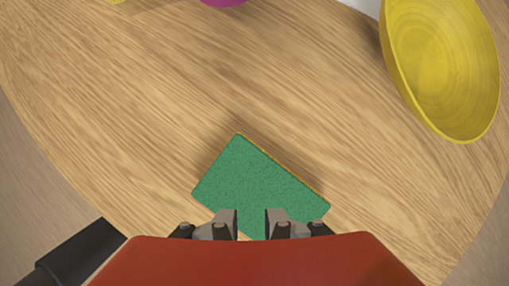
For the next grasp on the bowl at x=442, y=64, shift left or shift right?
[A] left [B] right
B
distance left right from fingers to the sponge at x=256, y=187? [centimeters]
Right: 0.5cm
how far to the point at x=366, y=156 from the fingertips
[A] 29.9cm [B] 111.7cm [C] 57.8cm [D] 15.5cm
D
how should the end effector move to reach the point at x=468, y=90, relative to itself
[A] right: 26.7cm / up: 9.9cm / forward: 6.8cm [B] left: 26.7cm / up: 9.9cm / forward: 6.8cm [C] right: 26.7cm / down: 9.9cm / forward: 6.8cm [D] left: 26.7cm / down: 9.9cm / forward: 6.8cm
A
How much reach is still needed along the approach axis to get level with the point at x=275, y=19?
[A] 6.3cm [B] 9.9cm [C] 15.7cm [D] 4.0cm
B
how to center the jaws on the point at x=275, y=19? left or right, up or down, how much
[A] left: 2.5cm / down: 15.5cm [B] left: 2.5cm / up: 15.5cm [C] right: 2.5cm / up: 15.5cm [D] right: 2.5cm / down: 15.5cm
C
wrist view, how much up or down to line the jaws with the bowl?
[A] up: 13.0cm [B] down: 13.0cm
A
how far ahead of the gripper tips is the bowl along its axis
[A] 15.1cm [B] 8.7cm
B
